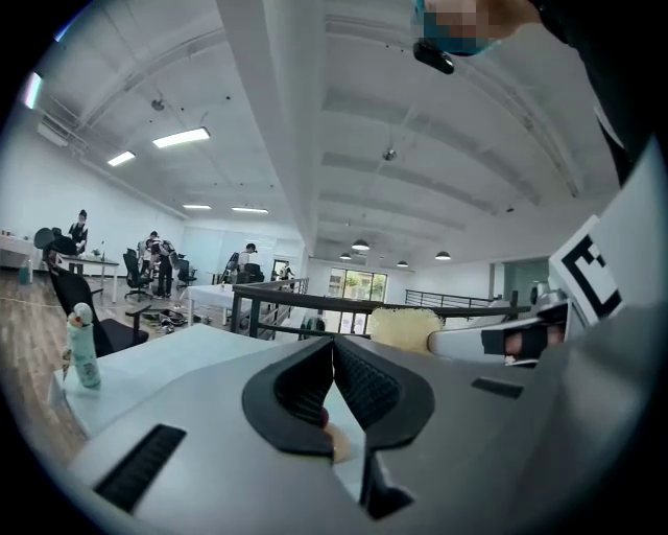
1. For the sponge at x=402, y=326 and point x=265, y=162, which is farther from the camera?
Point x=265, y=162.
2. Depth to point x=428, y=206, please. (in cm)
Looks like 407.2 cm.
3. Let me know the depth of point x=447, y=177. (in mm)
Somewhere near 2841 mm.
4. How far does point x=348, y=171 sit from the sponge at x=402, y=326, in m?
Somewhere around 3.855 m.
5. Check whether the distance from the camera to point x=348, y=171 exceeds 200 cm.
yes
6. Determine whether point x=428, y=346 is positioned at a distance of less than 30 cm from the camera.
yes
